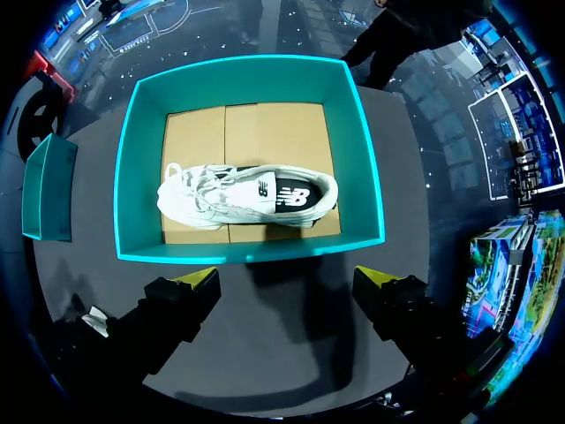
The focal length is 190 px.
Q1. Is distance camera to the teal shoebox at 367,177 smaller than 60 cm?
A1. Yes.

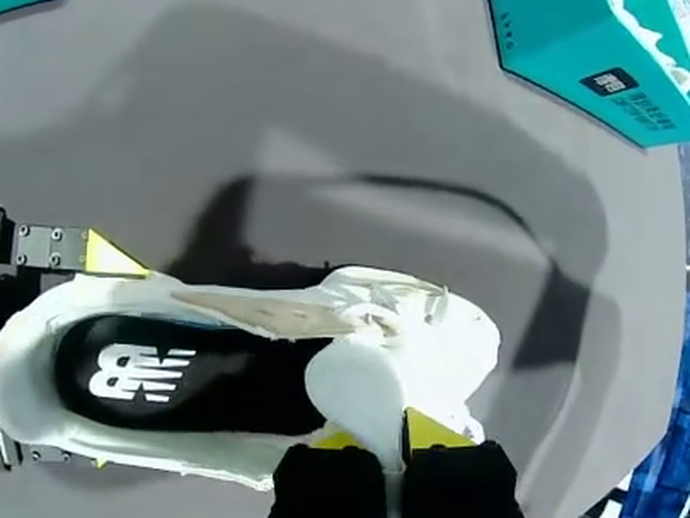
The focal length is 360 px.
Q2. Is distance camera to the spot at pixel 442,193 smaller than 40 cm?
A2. Yes.

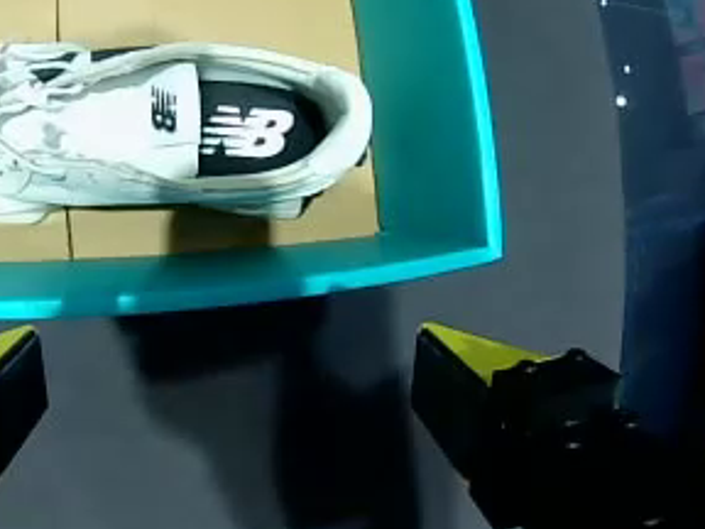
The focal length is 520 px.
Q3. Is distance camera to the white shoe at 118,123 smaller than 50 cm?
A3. Yes.

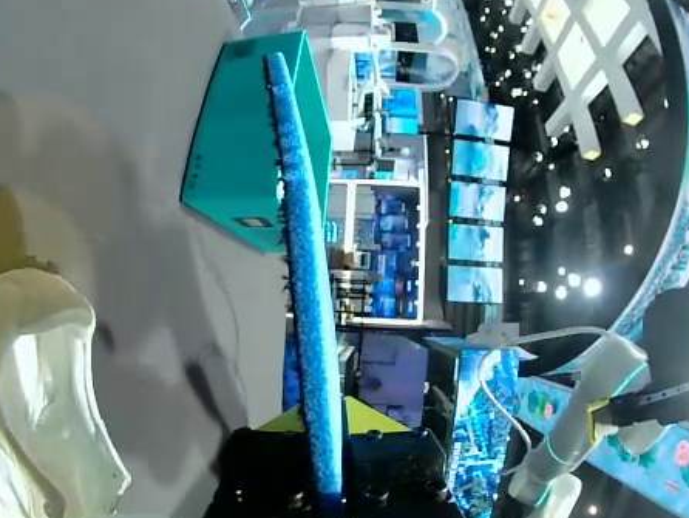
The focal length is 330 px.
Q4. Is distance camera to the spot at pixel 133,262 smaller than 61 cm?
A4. Yes.

